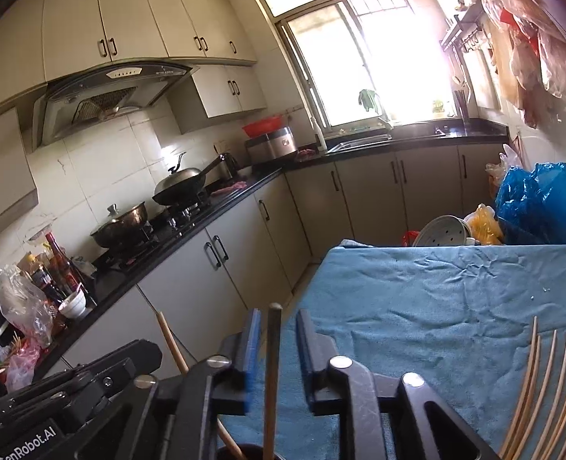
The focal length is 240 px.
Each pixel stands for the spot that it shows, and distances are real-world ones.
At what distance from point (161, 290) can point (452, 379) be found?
89.3cm

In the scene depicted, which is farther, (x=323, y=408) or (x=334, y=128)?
(x=334, y=128)

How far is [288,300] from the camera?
4.994 ft

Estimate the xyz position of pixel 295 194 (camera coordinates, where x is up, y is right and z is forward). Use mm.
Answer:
(238, 85, 1613)

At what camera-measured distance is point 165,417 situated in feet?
0.178

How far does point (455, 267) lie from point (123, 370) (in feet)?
1.528

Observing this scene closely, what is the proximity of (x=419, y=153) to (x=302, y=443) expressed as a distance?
4.377ft

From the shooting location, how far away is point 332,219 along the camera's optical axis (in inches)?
62.29

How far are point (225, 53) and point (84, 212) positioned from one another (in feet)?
4.659

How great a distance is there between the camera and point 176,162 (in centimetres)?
148.6

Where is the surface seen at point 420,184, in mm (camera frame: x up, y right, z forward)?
(268, 769, 1179)

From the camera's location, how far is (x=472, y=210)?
105.6 centimetres

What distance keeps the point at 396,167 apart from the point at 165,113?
1526mm

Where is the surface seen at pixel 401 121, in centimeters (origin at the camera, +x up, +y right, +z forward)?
(82.7, 88.3, 151.2)

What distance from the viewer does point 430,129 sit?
1.150 metres

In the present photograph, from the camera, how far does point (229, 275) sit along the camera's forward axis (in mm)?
1105

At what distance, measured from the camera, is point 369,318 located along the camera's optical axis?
32.8cm

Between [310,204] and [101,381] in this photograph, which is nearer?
[101,381]

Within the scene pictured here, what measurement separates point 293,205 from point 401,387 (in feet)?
5.223

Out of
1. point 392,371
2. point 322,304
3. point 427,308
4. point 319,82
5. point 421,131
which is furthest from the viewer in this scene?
point 319,82

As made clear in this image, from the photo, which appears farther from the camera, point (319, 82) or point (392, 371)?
point (319, 82)

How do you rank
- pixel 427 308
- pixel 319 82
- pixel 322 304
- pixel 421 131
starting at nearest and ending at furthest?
pixel 427 308, pixel 322 304, pixel 421 131, pixel 319 82

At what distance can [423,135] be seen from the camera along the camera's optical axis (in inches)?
45.30
